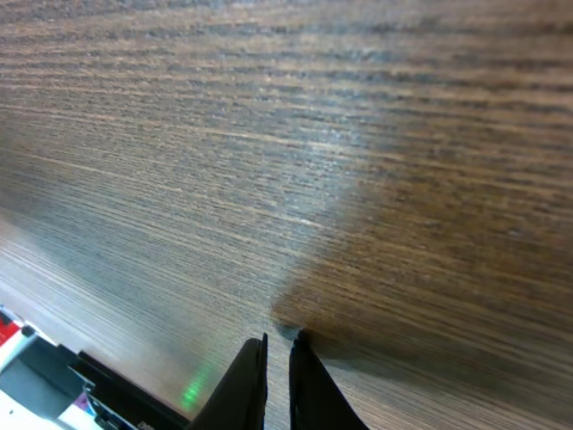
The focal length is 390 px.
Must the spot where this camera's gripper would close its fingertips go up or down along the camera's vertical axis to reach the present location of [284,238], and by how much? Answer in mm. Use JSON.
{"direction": "up", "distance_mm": 31}

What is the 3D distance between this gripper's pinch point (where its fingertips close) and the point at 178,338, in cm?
7.4

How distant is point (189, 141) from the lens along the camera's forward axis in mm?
62

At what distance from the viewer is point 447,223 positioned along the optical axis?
48 mm

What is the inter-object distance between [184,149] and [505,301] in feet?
0.173

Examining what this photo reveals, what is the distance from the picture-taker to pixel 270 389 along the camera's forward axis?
138mm

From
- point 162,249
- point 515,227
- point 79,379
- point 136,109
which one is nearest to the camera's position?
point 515,227

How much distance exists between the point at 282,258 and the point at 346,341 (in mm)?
25

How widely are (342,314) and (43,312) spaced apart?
36.8 cm

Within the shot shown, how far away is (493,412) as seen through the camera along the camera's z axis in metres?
0.072

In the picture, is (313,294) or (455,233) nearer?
(455,233)

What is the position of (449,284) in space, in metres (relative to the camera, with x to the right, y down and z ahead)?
(0.023, 0.010, 0.055)

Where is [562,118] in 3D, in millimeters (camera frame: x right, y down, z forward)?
(24, -8, 33)

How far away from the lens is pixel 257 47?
0.143 ft

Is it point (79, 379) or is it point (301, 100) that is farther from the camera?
point (79, 379)

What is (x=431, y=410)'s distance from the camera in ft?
0.278

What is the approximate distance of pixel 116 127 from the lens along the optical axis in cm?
7.0

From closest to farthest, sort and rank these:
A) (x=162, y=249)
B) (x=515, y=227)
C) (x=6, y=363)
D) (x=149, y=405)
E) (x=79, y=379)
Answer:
1. (x=515, y=227)
2. (x=162, y=249)
3. (x=149, y=405)
4. (x=6, y=363)
5. (x=79, y=379)

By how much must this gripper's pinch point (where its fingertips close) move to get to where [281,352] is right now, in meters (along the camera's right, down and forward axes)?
(0.000, 0.004, 0.013)

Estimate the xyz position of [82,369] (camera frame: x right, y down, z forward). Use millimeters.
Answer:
(-214, 163, 401)

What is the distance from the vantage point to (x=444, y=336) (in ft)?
0.208

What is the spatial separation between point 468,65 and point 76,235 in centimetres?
13.0

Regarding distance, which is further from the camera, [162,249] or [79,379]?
[79,379]

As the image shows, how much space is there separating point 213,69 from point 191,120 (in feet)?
0.037

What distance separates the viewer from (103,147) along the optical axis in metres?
0.078

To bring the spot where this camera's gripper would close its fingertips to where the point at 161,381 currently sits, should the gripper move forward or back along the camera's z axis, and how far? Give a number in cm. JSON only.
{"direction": "forward", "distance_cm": 17.4}

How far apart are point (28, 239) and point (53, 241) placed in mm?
30
